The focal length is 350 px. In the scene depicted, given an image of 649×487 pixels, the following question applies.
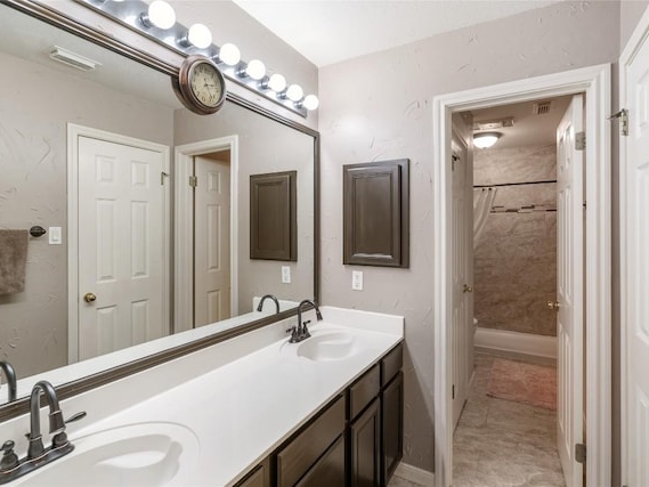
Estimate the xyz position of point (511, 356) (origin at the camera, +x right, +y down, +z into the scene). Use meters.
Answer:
(2.02, 1.21, 3.77)

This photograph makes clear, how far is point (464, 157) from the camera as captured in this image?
8.46ft

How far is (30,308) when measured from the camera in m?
1.03

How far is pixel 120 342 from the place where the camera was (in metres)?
1.22

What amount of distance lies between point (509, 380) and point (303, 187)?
2.65 meters

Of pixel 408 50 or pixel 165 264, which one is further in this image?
pixel 408 50

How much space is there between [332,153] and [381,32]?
0.68 m

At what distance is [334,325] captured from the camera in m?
2.15

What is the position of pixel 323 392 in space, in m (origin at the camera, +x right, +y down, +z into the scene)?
(0.00, 0.53, 1.26)

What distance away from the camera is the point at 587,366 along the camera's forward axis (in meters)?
1.57

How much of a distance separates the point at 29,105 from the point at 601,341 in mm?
2218

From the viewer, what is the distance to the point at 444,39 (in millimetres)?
1833

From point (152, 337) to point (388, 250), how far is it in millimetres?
1240

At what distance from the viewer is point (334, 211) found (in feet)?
7.14

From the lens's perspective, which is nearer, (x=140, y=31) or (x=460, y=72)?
(x=140, y=31)

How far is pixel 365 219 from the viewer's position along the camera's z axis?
2058 millimetres

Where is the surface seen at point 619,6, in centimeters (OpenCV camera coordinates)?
(124, -99, 146)

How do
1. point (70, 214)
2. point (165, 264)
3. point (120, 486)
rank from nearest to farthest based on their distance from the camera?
point (120, 486) < point (70, 214) < point (165, 264)

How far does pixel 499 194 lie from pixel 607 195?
8.59 ft

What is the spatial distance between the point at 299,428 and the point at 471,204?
2408 mm

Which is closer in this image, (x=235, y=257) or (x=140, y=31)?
(x=140, y=31)

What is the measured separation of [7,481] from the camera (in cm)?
82

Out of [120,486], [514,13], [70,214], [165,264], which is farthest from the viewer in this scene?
[514,13]
